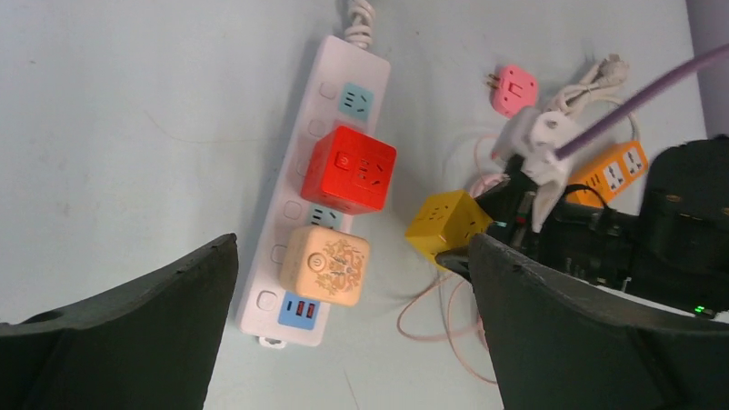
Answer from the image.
Input: I need the white power strip at the yellow cube near (451, 219). Do I move it left or right in the picture?
Output: right
Input: In this gripper-camera shot, is the red socket cube near (352, 164) positioned more than 320mm from the fingertips, measured point to point? (Y/N)
Output: N.
Input: In image coordinates, must the white power strip move up or down to reach the red socket cube near (352, 164)?
Output: up
Input: Which direction in the image, down or up, should the white power strip be moved toward the yellow cube near (451, 219)?
Output: up
